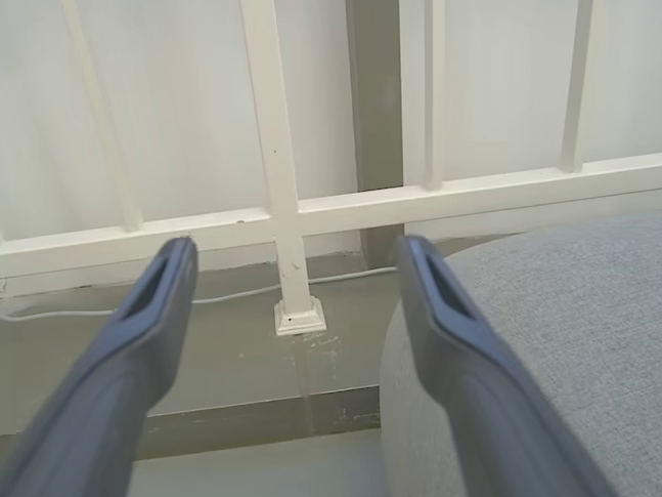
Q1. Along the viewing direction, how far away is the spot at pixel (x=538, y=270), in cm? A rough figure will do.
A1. ~36 cm

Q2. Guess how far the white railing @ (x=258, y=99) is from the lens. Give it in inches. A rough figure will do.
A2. ~23 in

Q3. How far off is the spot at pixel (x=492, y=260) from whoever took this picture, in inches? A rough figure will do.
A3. ~15 in

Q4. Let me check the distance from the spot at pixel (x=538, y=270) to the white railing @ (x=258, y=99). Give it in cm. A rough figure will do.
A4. ~37 cm

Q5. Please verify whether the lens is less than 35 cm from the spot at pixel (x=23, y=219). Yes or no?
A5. no

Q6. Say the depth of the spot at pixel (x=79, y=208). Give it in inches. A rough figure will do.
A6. ~34 in

